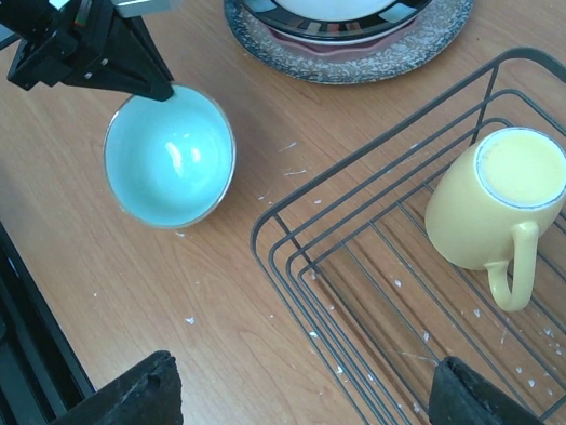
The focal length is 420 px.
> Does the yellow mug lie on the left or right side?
right
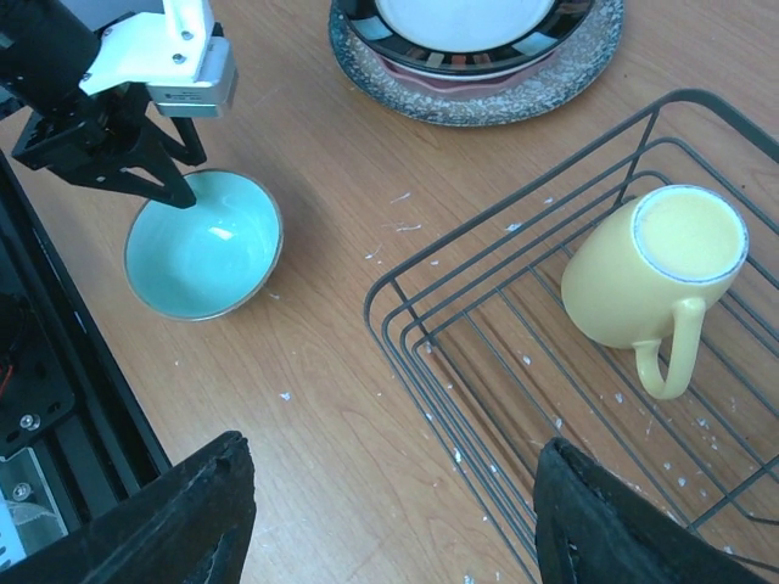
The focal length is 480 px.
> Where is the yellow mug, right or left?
right
